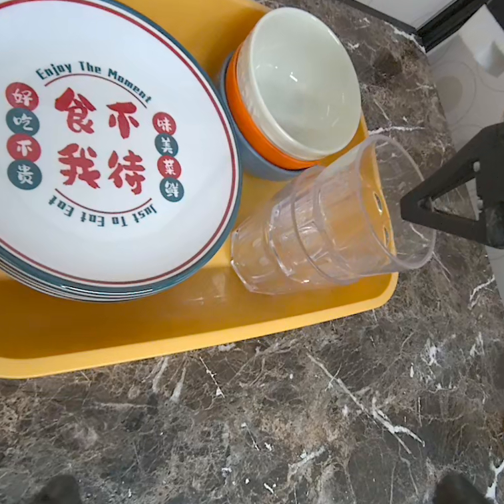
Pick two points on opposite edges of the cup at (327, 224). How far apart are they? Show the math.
Actual span ≈ 7.7 cm
Opposite edges: (314, 167), (341, 284)
Span in the image = √((341 - 314)² + (284 - 167)²) = 120 px
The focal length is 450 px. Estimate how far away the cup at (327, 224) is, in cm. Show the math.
Depth = focal length · actual span / span in the image = 450 · 7.7 / 120 = 28.9 cm
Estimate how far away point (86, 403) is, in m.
0.28
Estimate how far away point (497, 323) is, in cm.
62.4
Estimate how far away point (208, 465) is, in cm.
31.7
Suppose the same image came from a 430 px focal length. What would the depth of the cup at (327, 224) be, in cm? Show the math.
Depth = focal length · actual span / span in the image = 430 · 7.7 / 120 = 27.6 cm
